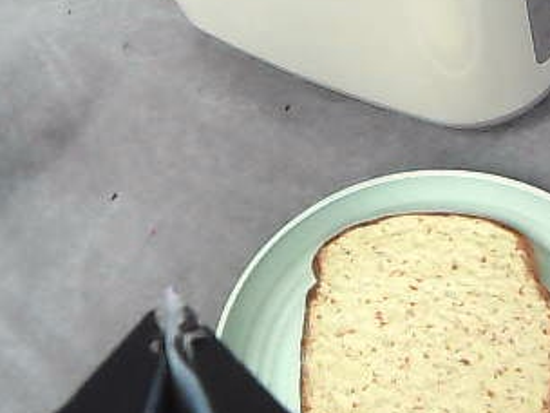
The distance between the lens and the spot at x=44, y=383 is 46.0 cm.
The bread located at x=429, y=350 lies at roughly 37.7 cm from the camera.
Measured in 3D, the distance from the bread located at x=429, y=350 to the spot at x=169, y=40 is 28.7 cm.
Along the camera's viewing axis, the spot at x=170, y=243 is 47.5 cm out.
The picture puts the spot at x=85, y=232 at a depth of 50.0 cm.
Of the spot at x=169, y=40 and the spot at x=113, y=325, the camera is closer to the spot at x=113, y=325.
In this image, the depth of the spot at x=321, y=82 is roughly 46.3 cm.
